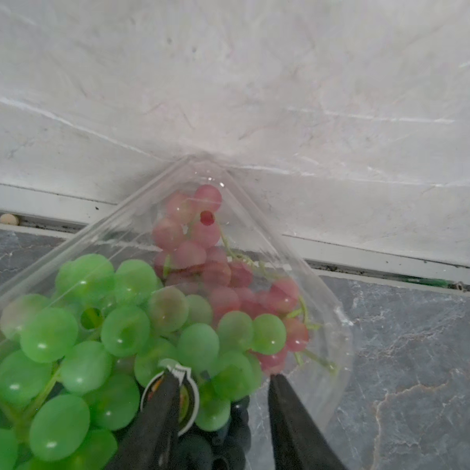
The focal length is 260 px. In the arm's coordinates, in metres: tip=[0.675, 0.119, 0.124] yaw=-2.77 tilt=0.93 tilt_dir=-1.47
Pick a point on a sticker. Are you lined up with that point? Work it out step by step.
Sticker: pixel (188, 387)
Spot straight below the gripper: (181, 373)
Gap right in the picture ≈ -0.017 m (measured parallel to the ground, though from here the point appears right of the landing spot)
Gap up in the picture ≈ 0.000 m
Picture right, in the arm's axes = (cos(yaw), sin(yaw)) = (cos(-2.77), sin(-2.77)) = (-0.932, -0.363)
Picture up, in the arm's axes = (-sin(yaw), cos(yaw)) = (0.363, -0.932)
Move = gap right × picture right + gap up × picture up = -0.017 × (-0.932, -0.363) + 0.000 × (0.363, -0.932) = (0.016, 0.006) m
New position = tip + move = (0.675, 0.119) + (0.016, 0.006) = (0.691, 0.125) m
Distance to move = √(0.016² + 0.006²) = 0.017 m
Lined up (within 0.02 m)? 0.017 < 0.02, so yes
